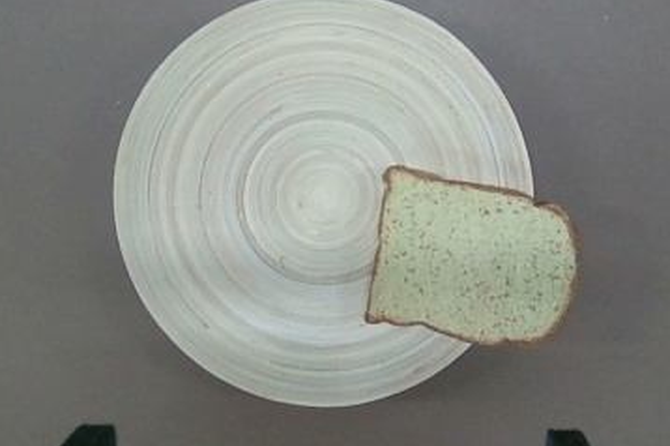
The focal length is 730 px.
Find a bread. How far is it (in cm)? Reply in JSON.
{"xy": [474, 257], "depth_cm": 50.6}
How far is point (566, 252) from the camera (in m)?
0.49
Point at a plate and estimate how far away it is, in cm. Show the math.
Pixel: (262, 199)
Endpoints: (234, 387), (391, 3)
Size in pixels = sqrt((391 - 234)^2 + (387 - 3)^2) = 415 px
True size: about 30.4 cm
Depth = focal length * true size / size in pixels = 730 * 30.4 / 415 = 53.5 cm
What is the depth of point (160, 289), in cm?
53.4
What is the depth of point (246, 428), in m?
0.57
